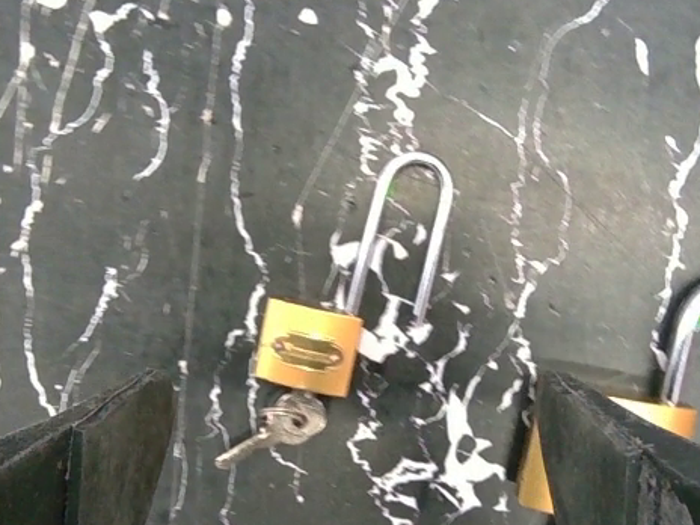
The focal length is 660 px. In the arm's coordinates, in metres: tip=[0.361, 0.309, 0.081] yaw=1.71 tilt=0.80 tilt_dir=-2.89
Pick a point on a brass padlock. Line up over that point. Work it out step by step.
Brass padlock: at (307, 349)
Spot straight below the gripper: (380, 348)
Offset right in the image ≈ -0.022 m
Offset up in the image ≈ 0.002 m
Image right, in the arm's axes = (cos(yaw), sin(yaw)) = (cos(1.71), sin(1.71)) = (-0.139, 0.990)
Image up, in the arm's axes = (-sin(yaw), cos(yaw)) = (-0.990, -0.139)
Move = offset right × image right + offset up × image up = -0.022 × (-0.139, 0.990) + 0.002 × (-0.990, -0.139) = (0.001, -0.022) m
Target = tip + move = (0.361, 0.309) + (0.001, -0.022) = (0.362, 0.287) m
Length of the move = √(0.001² + (-0.022)²) = 0.022 m
Lined up to begin with (within 0.02 m)? 0.022 ≥ 0.02, so no
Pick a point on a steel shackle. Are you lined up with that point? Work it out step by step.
Steel shackle: at (414, 159)
Spot straight below the gripper: (380, 348)
Offset right in the image ≈ 0.010 m
Offset up in the image ≈ 0.060 m
Image right, in the arm's axes = (cos(yaw), sin(yaw)) = (cos(1.71), sin(1.71)) = (-0.139, 0.990)
Image up, in the arm's axes = (-sin(yaw), cos(yaw)) = (-0.990, -0.139)
Move = offset right × image right + offset up × image up = 0.010 × (-0.139, 0.990) + 0.060 × (-0.990, -0.139) = (-0.061, 0.002) m
Target = tip + move = (0.361, 0.309) + (-0.061, 0.002) = (0.300, 0.311) m
Length of the move = √((-0.061)² + 0.002²) = 0.061 m
Lined up (within 0.02 m)? 0.061 ≥ 0.02, so no
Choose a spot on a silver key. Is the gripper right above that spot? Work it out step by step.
Silver key: at (293, 417)
Spot straight below the gripper: (380, 348)
Offset right in the image ≈ -0.028 m
Offset up in the image ≈ -0.021 m
Image right, in the arm's axes = (cos(yaw), sin(yaw)) = (cos(1.71), sin(1.71)) = (-0.139, 0.990)
Image up, in the arm's axes = (-sin(yaw), cos(yaw)) = (-0.990, -0.139)
Move = offset right × image right + offset up × image up = -0.028 × (-0.139, 0.990) + (-0.021) × (-0.990, -0.139) = (0.025, -0.025) m
Target = tip + move = (0.361, 0.309) + (0.025, -0.025) = (0.386, 0.284) m
Length of the move = √(0.025² + (-0.025)²) = 0.035 m
Lined up (within 0.02 m)? 0.035 ≥ 0.02, so no
